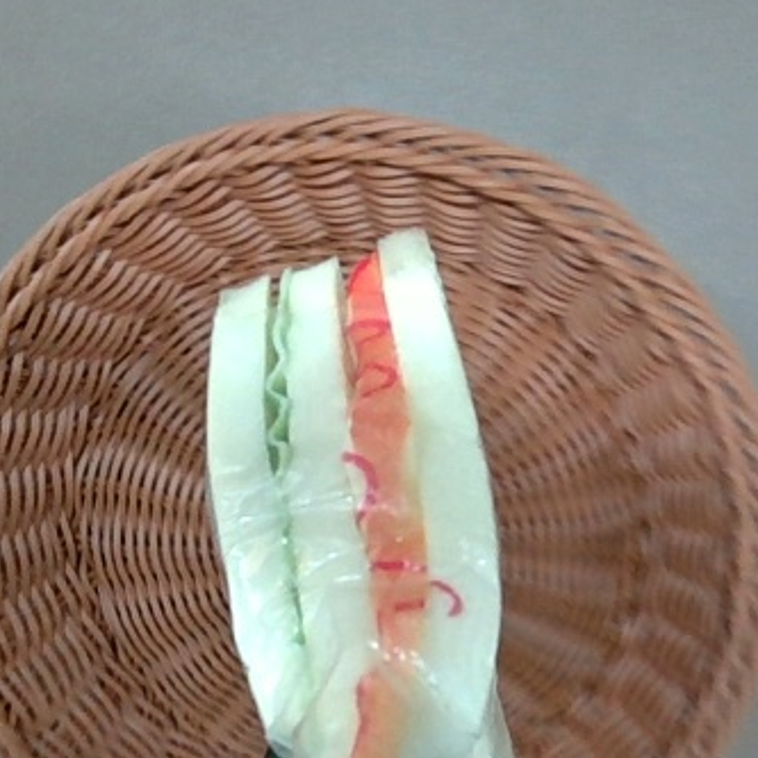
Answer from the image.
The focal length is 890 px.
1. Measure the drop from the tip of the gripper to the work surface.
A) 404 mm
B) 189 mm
B
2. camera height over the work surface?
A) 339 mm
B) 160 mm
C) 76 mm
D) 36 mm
A
